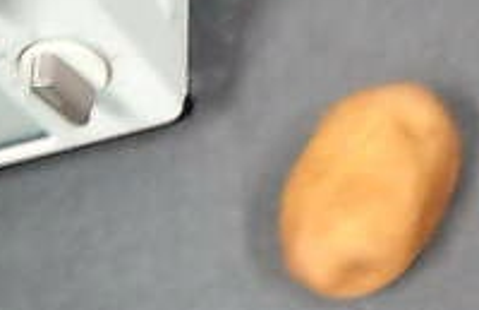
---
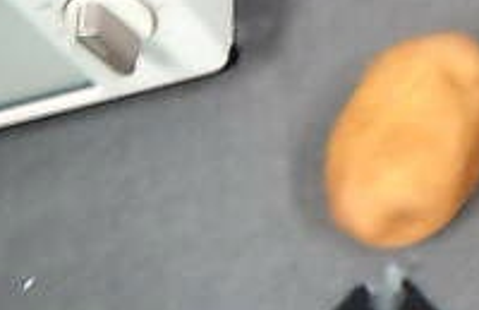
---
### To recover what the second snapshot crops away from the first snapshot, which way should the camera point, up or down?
up

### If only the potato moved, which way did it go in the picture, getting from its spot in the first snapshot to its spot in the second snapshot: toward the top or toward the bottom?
toward the top

